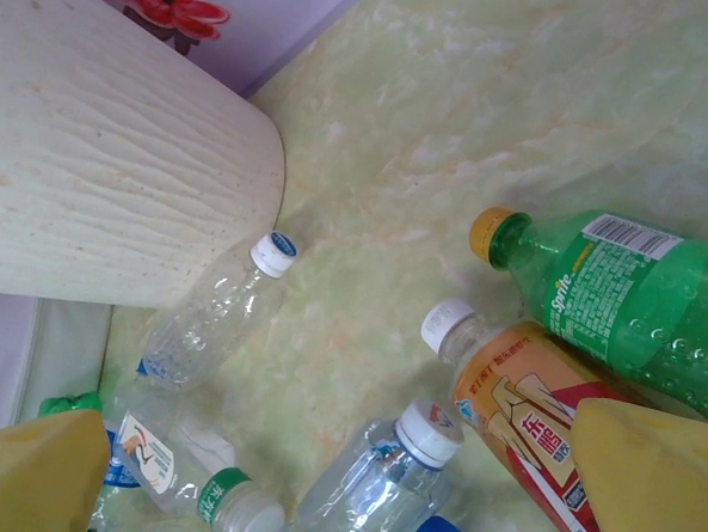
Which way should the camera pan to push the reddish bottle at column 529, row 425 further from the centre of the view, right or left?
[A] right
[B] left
[B]
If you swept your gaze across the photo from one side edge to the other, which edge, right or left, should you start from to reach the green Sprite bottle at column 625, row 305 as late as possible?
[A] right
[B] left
[B]
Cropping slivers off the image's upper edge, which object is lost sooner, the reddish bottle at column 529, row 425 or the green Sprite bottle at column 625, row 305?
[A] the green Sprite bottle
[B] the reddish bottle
[A]
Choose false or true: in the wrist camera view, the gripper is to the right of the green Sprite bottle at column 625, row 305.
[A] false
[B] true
[A]
